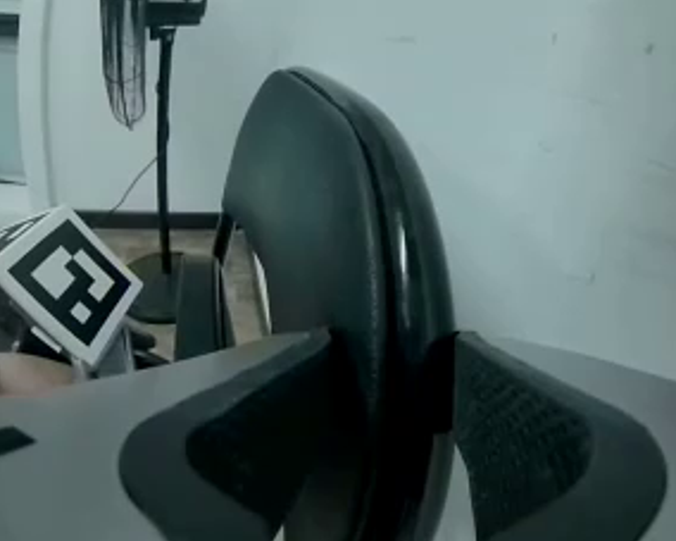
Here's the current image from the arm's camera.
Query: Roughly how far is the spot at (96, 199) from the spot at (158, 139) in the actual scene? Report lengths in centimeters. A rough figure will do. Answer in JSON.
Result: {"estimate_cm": 69}
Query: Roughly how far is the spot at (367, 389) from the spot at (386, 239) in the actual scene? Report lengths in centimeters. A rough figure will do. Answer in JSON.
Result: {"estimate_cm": 5}
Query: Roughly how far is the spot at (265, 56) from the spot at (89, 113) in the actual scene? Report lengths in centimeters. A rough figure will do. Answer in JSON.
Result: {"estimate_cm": 79}
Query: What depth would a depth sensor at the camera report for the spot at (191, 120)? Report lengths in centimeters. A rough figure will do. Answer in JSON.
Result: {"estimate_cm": 142}
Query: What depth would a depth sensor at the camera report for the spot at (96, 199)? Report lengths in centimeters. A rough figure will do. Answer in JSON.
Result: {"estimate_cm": 152}
